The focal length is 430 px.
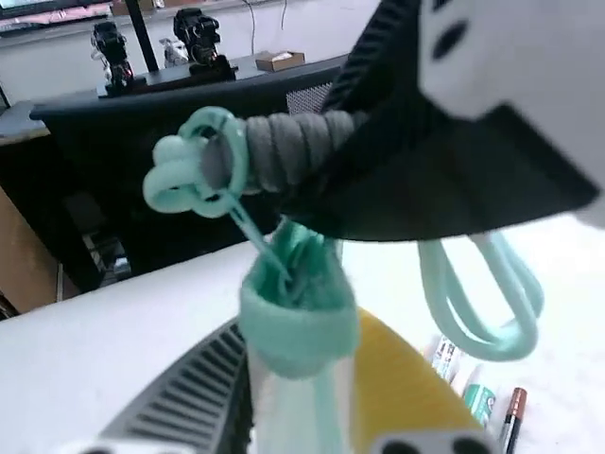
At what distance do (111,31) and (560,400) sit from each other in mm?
1169

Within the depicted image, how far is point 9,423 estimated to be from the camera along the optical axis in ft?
1.140

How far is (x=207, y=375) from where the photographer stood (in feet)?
0.304

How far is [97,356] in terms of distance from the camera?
40.0 cm

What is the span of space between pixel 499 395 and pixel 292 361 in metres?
0.272

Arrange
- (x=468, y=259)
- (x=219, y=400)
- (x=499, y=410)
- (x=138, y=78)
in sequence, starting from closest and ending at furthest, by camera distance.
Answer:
(x=219, y=400), (x=499, y=410), (x=468, y=259), (x=138, y=78)

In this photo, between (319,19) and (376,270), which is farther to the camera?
(319,19)

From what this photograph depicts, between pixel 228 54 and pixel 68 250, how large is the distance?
1105mm

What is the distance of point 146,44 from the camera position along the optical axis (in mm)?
1361

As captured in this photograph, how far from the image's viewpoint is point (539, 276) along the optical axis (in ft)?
1.324

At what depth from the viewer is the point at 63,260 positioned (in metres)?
1.458

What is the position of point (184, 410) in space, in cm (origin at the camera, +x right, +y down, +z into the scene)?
(-2.3, 3.6, 8.4)

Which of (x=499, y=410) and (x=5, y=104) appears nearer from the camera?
(x=499, y=410)

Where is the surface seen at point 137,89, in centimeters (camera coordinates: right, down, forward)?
(-43.3, -36.3, 112.0)

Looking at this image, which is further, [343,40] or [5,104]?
[343,40]

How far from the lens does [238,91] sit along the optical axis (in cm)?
50.7

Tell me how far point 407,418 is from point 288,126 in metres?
0.069

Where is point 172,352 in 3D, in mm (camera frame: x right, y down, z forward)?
(-119, 113, 390)

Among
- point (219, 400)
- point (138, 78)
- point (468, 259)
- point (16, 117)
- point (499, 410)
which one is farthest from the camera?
point (16, 117)

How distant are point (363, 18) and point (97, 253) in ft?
5.453

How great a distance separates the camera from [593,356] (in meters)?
0.320

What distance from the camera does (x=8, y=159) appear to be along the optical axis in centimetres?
140.2

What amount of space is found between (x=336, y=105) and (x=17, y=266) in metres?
1.255
